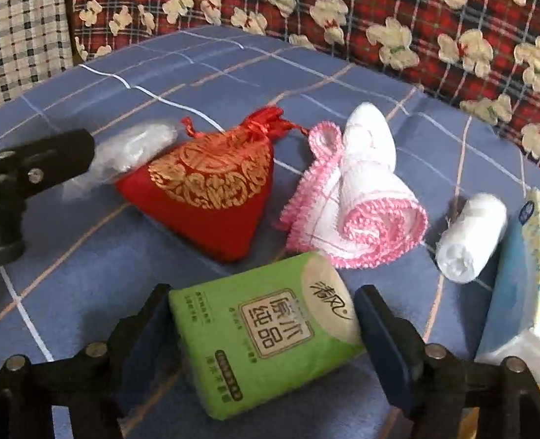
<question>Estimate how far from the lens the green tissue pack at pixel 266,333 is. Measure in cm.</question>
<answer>I'd estimate 10 cm.</answer>
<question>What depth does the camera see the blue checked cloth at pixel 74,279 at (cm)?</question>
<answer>It's about 13 cm away.</answer>
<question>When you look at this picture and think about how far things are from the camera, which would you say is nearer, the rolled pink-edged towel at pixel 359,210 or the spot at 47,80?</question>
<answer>Should be the rolled pink-edged towel at pixel 359,210.</answer>
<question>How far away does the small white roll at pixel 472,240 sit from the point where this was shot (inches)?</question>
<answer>6 in, roughly.</answer>
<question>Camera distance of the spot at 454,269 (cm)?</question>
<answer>It's roughly 15 cm from the lens.</answer>
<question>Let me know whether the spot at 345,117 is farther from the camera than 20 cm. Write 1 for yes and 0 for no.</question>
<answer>1</answer>
